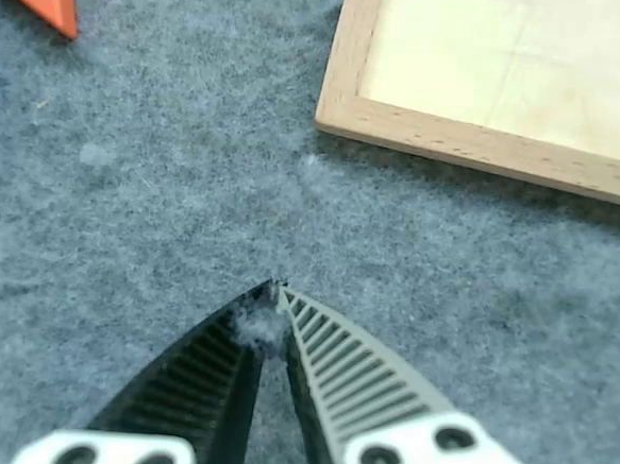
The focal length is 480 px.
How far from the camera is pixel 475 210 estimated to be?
132mm

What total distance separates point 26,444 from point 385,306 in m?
0.106

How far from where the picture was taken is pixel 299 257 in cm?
13.3

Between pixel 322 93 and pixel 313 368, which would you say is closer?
pixel 313 368

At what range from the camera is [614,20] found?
0.132m

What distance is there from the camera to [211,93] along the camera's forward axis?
136mm

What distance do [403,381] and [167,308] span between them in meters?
0.072

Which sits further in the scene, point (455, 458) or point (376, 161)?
point (376, 161)

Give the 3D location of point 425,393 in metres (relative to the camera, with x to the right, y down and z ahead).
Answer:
(0.020, 0.028, 0.085)

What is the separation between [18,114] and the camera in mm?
137

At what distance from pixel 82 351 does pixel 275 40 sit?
10.3cm

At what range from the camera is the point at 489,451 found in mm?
72

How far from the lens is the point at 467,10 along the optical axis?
0.133 metres

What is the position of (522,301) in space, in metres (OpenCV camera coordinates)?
(0.057, 0.019, 0.131)

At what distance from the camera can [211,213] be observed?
134 mm

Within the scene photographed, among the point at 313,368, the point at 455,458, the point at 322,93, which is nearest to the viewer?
the point at 455,458

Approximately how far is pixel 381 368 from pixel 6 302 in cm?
10.7

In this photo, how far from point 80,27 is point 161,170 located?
4.8 centimetres

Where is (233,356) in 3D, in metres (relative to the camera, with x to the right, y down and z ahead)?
(-0.017, 0.027, 0.104)

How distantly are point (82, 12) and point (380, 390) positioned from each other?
0.431 ft

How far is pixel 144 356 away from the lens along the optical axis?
0.133 m

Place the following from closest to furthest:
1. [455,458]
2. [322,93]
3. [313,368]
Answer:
1. [455,458]
2. [313,368]
3. [322,93]
